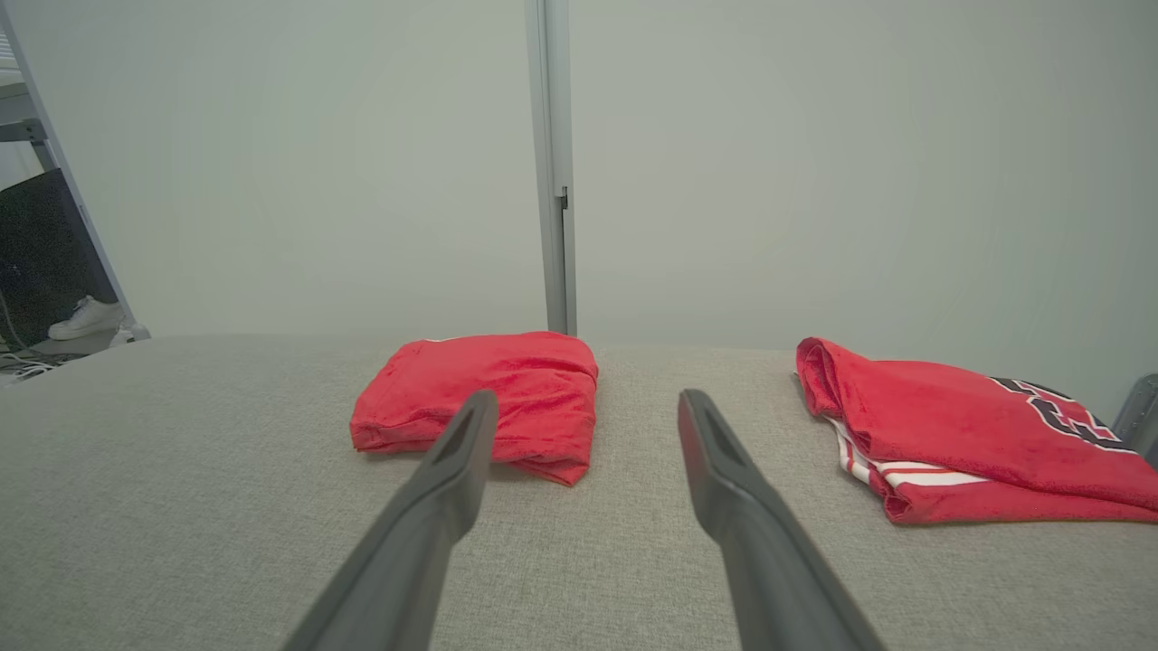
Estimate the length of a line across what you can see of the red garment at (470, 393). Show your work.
Physical size ≈ 16.3 cm
Opposite edges: (374, 378), (595, 414)
Size in pixels = √((595 − 374)² + (414 − 378)²) = 224 px
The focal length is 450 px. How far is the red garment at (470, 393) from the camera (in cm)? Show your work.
Distance from the camera = focal length × physical size ÷ size in pixels = 450 × 16.3 ÷ 224 = 32.7 cm
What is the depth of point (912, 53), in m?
0.572
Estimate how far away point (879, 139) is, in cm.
62.1
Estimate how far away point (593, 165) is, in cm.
70.4
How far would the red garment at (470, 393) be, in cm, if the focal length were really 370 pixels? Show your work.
Distance from the camera = focal length × physical size ÷ size in pixels = 370 × 16.3 ÷ 224 = 26.9 cm
